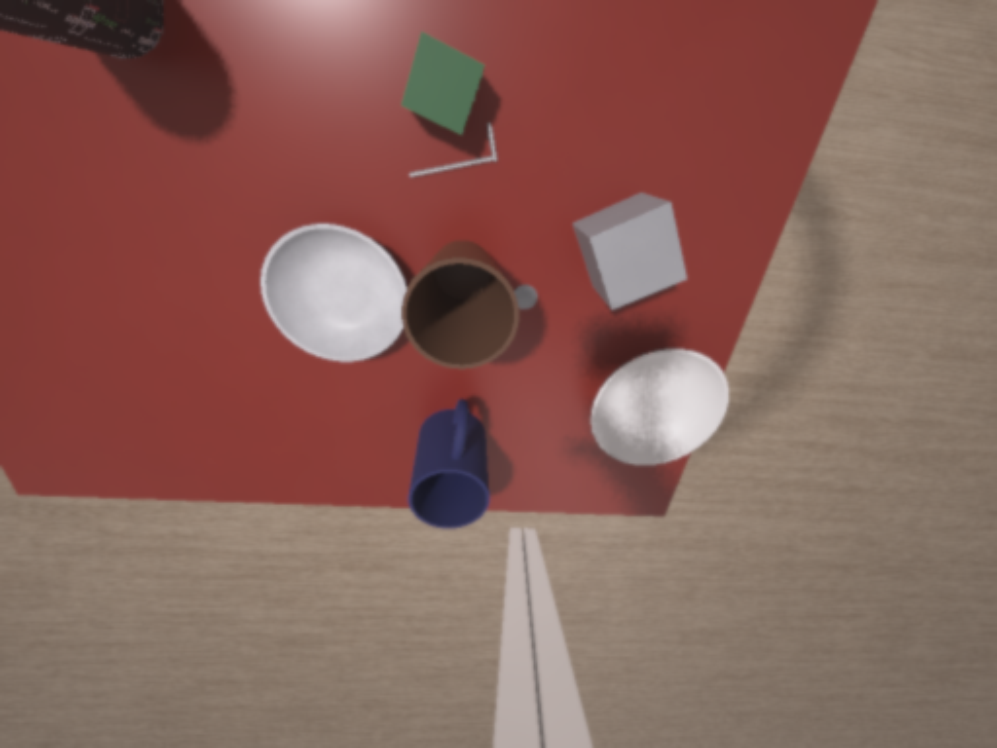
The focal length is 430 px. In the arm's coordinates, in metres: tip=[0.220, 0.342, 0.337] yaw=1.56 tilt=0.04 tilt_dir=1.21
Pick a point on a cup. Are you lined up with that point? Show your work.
Cup: pixel (460, 308)
Going straight down, the gripper lands at: (485, 266)
Error right in the picture ≈ -0.021 m
Error up in the picture ≈ -0.030 m
Picture right, in the arm's axes = (cos(yaw), sin(yaw)) = (cos(1.56), sin(1.56)) = (0.011, 1.000)
Picture up, in the arm's axes = (-sin(yaw), cos(yaw)) = (-1.000, 0.011)
Move = error right * picture right + error up * picture up = -0.021 * (0.011, 1.000) + (-0.030) * (-1.000, 0.011) = (0.030, -0.021) m
Goal = tip + move = (0.220, 0.342) + (0.030, -0.021) = (0.250, 0.321) m
Length of the move = sqrt(0.030^2 + (-0.021)^2) = 0.037 m
Lined up (within 0.02 m)? 0.037 >= 0.02, so no
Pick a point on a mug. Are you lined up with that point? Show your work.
Mug: pixel (450, 489)
Going straight down, the gripper lands at: (485, 266)
Error right in the picture ≈ -0.033 m
Error up in the picture ≈ -0.209 m
Picture right, in the arm's axes = (cos(yaw), sin(yaw)) = (cos(1.56), sin(1.56)) = (0.011, 1.000)
Picture up, in the arm's axes = (-sin(yaw), cos(yaw)) = (-1.000, 0.011)
Move = error right * picture right + error up * picture up = -0.033 * (0.011, 1.000) + (-0.209) * (-1.000, 0.011) = (0.209, -0.035) m
Goal = tip + move = (0.220, 0.342) + (0.209, -0.035) = (0.429, 0.307) m
Length of the move = sqrt(0.209^2 + (-0.035)^2) = 0.212 m
Lined up (within 0.02 m)? 0.212 >= 0.02, so no
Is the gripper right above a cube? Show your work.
Cube: pixel (631, 250)
Going straight down, the gripper lands at: (485, 266)
Error right in the picture ≈ 0.101 m
Error up in the picture ≈ 0.026 m
Picture right, in the arm's axes = (cos(yaw), sin(yaw)) = (cos(1.56), sin(1.56)) = (0.011, 1.000)
Picture up, in the arm's axes = (-sin(yaw), cos(yaw)) = (-1.000, 0.011)
Move = error right * picture right + error up * picture up = 0.101 * (0.011, 1.000) + 0.026 * (-1.000, 0.011) = (-0.025, 0.101) m
Goal = tip + move = (0.220, 0.342) + (-0.025, 0.101) = (0.195, 0.443) m
Length of the move = sqrt((-0.025)^2 + 0.101^2) = 0.104 m
Lined up (within 0.02 m)? 0.104 >= 0.02, so no
